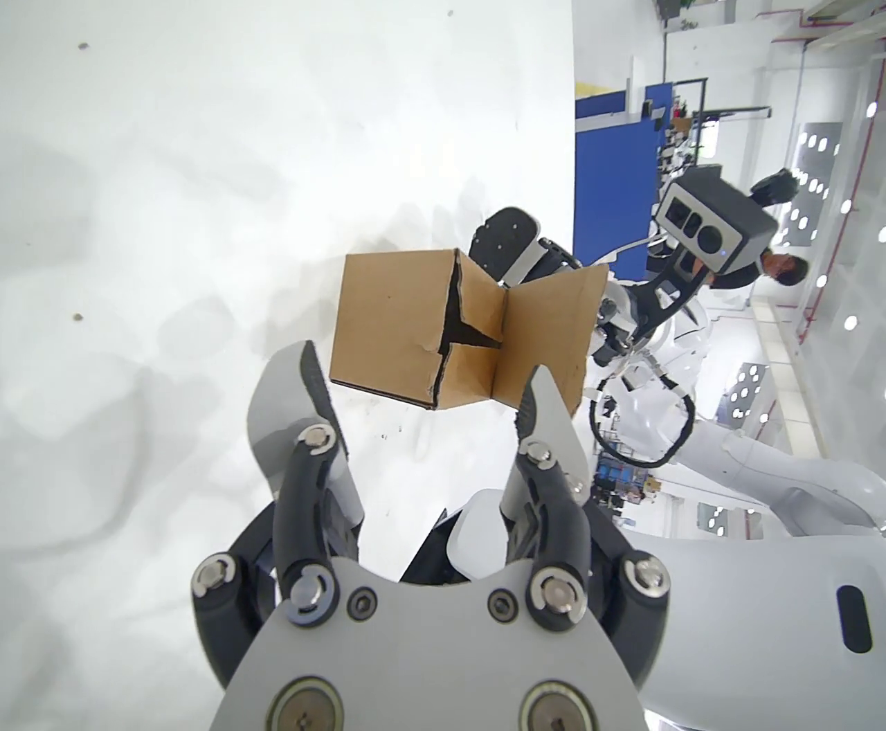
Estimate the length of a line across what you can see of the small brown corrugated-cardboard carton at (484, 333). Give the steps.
Physical span ≈ 14.3 cm
Endpoints: (338, 317), (588, 345)
Span in the image = √((588 − 338)² + (345 − 317)²) = 252 px
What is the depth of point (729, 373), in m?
5.520
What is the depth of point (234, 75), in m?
0.138
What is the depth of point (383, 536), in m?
0.290
